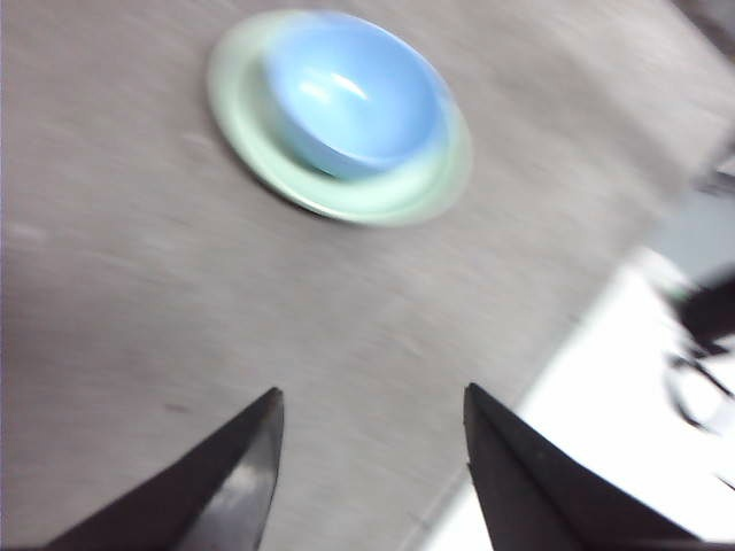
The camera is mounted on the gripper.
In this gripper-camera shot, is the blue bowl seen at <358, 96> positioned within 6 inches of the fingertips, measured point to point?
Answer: no
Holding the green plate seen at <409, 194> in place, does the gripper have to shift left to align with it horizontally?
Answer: no
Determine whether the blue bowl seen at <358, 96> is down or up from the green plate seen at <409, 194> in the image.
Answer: up
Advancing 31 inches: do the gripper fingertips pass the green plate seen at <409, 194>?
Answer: yes
